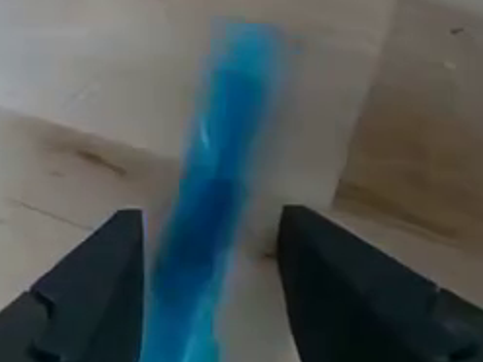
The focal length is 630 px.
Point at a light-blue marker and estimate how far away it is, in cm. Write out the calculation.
Position in the image: (232, 108)
Edge pixels: (161, 243), (231, 256)
Size in the image = √((231 − 161)² + (256 − 243)²) = 71 px
Physical size ≈ 1.2 cm
Depth = focal length × physical size / size in the image = 630 × 1.2 / 71 = 10.6 cm
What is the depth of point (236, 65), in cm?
10.2
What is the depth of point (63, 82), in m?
0.11
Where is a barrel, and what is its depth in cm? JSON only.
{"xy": [197, 232], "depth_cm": 10.6}
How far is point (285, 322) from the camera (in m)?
0.11
